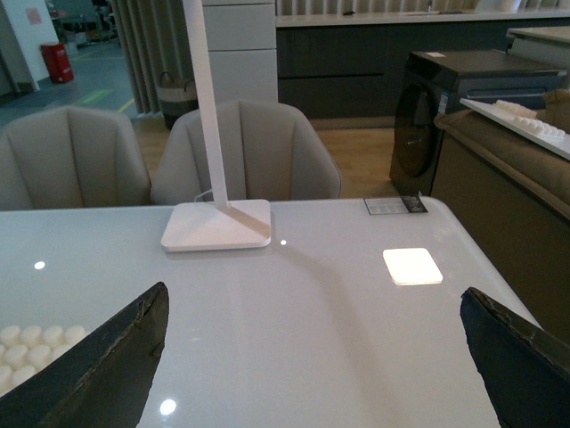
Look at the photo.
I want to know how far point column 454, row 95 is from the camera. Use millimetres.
Somewhere near 1704 mm.
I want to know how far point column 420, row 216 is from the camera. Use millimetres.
Somewhere near 821 mm.
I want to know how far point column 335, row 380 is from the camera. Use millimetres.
Somewhere near 477 mm.
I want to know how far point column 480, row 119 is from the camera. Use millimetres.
Somewhere near 1522 mm.
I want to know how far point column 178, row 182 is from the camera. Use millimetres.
Somewhere near 913 mm.
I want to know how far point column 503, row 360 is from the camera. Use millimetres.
Somewhere near 82 mm.
